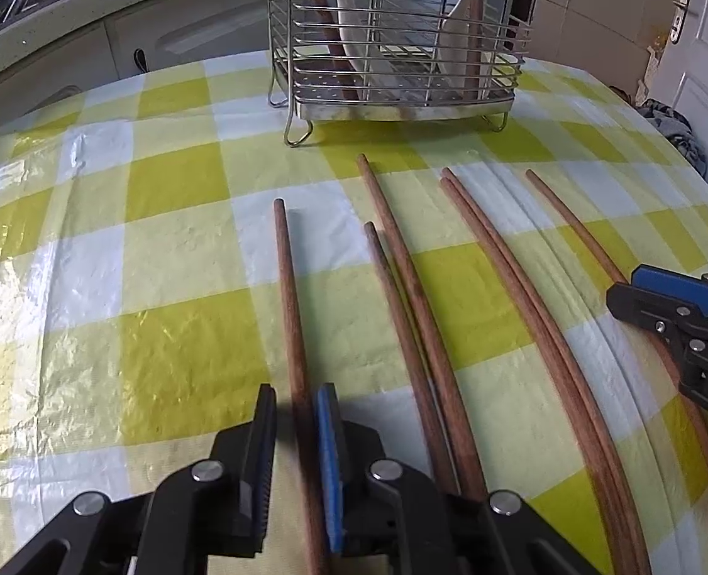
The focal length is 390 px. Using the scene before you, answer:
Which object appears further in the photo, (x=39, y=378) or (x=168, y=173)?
(x=168, y=173)

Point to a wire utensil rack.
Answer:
(393,34)

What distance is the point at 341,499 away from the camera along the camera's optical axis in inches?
2.79

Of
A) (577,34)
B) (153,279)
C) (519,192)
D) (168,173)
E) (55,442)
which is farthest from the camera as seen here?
(577,34)

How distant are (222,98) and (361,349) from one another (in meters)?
0.218

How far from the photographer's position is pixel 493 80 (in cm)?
22.4

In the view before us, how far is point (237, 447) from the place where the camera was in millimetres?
86

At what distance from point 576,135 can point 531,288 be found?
0.215 metres

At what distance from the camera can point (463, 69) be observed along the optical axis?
0.211 meters

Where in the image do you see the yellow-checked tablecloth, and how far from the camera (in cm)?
[109,329], 13.7 cm

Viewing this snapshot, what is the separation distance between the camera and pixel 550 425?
0.134 m

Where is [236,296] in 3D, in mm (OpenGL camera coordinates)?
(-48, -3, -154)

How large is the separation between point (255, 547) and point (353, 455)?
0.105 ft

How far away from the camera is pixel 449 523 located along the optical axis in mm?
68

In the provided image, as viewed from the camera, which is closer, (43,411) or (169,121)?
(43,411)

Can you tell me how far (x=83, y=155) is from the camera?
20.4 centimetres

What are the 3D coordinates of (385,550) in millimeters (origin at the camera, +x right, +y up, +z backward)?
(8, -52, -65)

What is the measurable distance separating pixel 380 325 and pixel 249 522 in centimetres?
9.8

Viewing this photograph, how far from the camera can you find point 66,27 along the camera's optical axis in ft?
0.847
